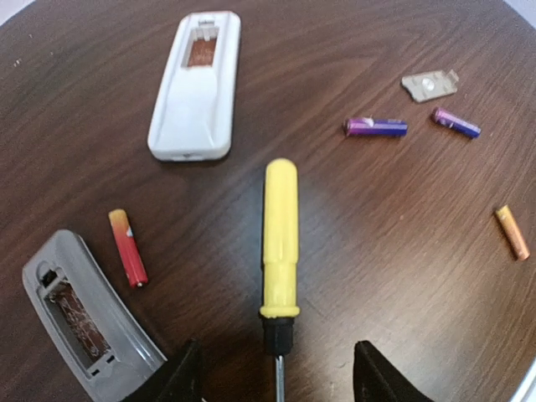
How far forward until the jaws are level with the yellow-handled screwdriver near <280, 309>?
About 3.1 centimeters along the axis.
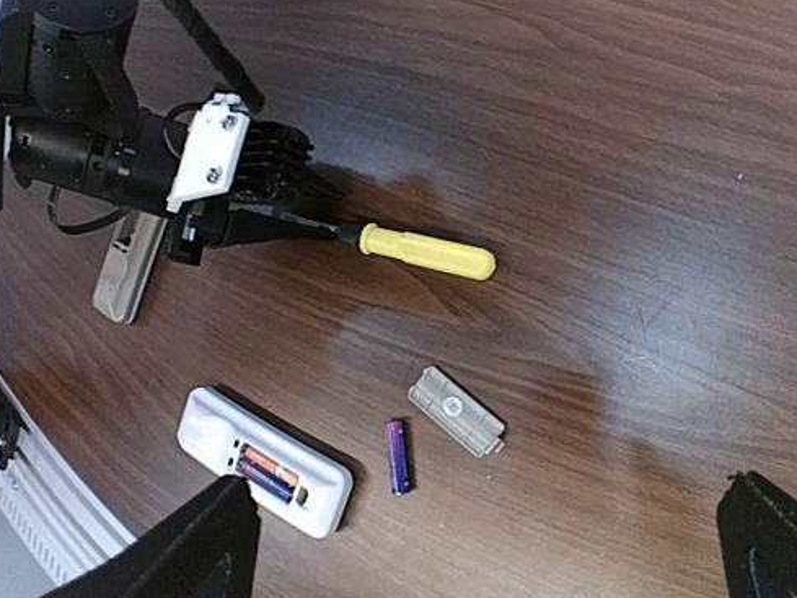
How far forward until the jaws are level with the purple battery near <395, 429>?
About 16.3 centimeters along the axis.
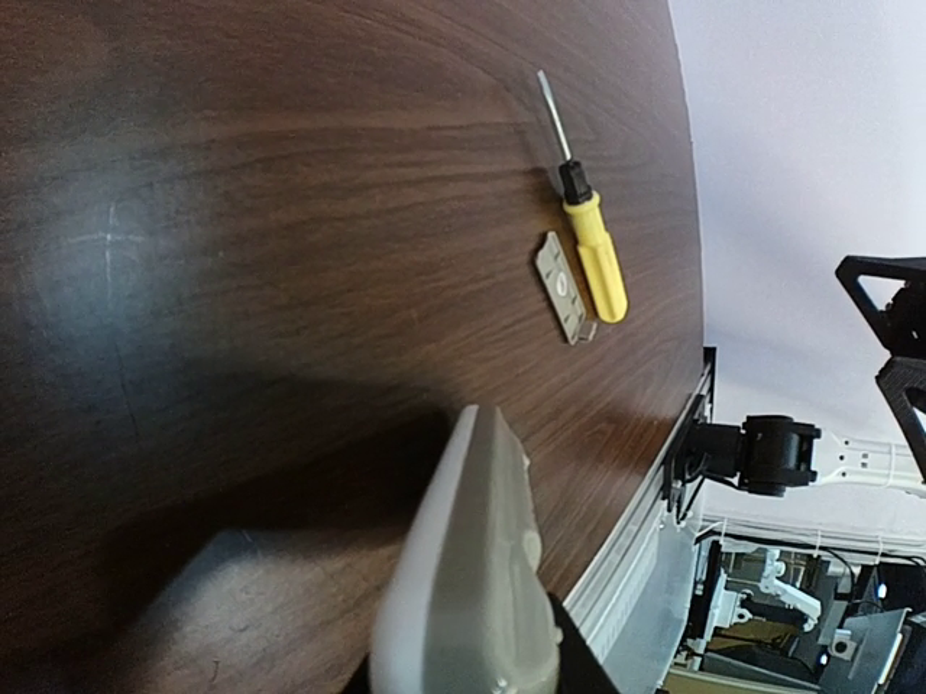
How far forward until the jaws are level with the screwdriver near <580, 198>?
About 17.3 centimeters along the axis.
